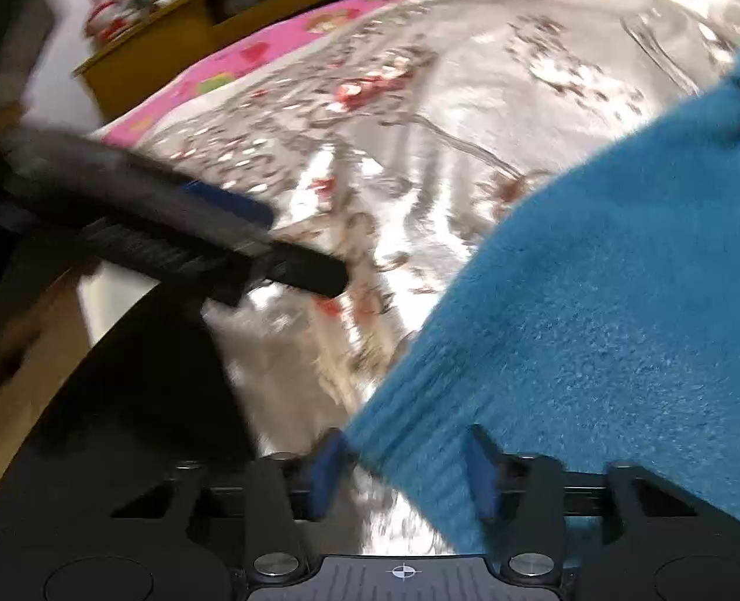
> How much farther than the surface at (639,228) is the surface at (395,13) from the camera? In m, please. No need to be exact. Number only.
0.36
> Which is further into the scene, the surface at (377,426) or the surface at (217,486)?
surface at (377,426)
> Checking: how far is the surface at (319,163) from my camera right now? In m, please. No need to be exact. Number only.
0.36
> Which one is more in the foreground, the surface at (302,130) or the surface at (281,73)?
surface at (302,130)
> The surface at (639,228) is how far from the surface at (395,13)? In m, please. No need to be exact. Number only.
0.56
